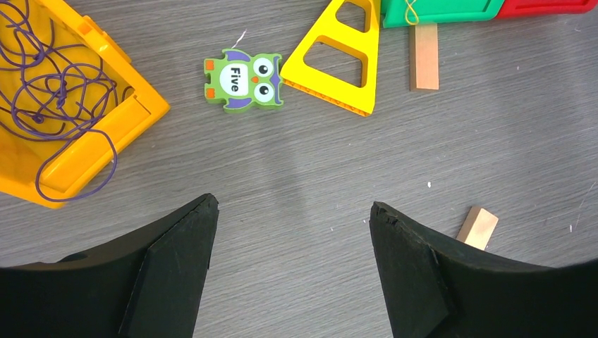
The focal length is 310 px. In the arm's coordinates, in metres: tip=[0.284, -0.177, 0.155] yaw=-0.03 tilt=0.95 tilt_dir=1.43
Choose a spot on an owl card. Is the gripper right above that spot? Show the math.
Owl card: pixel (243, 86)
Where the gripper would land: (269, 199)
Offset right in the picture ~ -0.026 m
Offset up in the picture ~ 0.101 m
Picture right, in the arm's axes = (cos(yaw), sin(yaw)) = (cos(-0.03), sin(-0.03)) = (1.000, -0.030)
Picture up, in the arm's axes = (-sin(yaw), cos(yaw)) = (0.030, 1.000)
Move = offset right * picture right + offset up * picture up = -0.026 * (1.000, -0.030) + 0.101 * (0.030, 1.000) = (-0.023, 0.102) m
Goal = tip + move = (0.284, -0.177) + (-0.023, 0.102) = (0.261, -0.075) m
Distance to move = sqrt((-0.023)**2 + 0.102**2) = 0.105 m
Lined up (within 0.02 m)? 0.105 >= 0.02, so no
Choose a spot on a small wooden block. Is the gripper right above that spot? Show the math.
Small wooden block: pixel (480, 222)
Where the gripper would land: (269, 199)
Offset right in the picture ~ 0.217 m
Offset up in the picture ~ -0.023 m
Picture right, in the arm's axes = (cos(yaw), sin(yaw)) = (cos(-0.03), sin(-0.03)) = (1.000, -0.030)
Picture up, in the arm's axes = (-sin(yaw), cos(yaw)) = (0.030, 1.000)
Move = offset right * picture right + offset up * picture up = 0.217 * (1.000, -0.030) + (-0.023) * (0.030, 1.000) = (0.216, -0.030) m
Goal = tip + move = (0.284, -0.177) + (0.216, -0.030) = (0.500, -0.207) m
Distance to move = sqrt(0.216**2 + (-0.030)**2) = 0.218 m
Lined up (within 0.02 m)? 0.218 >= 0.02, so no
